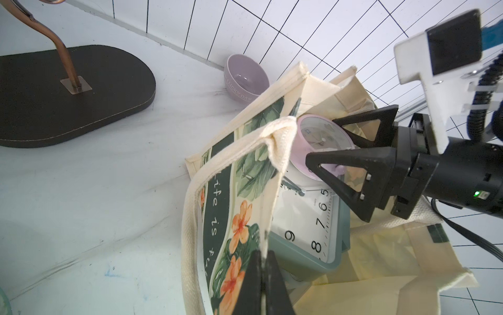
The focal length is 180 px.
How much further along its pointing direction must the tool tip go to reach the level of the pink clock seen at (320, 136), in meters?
0.154 meters
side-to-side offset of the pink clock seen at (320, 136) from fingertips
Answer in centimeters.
right 7.8 centimeters
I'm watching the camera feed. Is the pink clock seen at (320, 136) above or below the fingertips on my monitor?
above
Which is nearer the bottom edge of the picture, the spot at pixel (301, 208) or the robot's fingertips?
the robot's fingertips
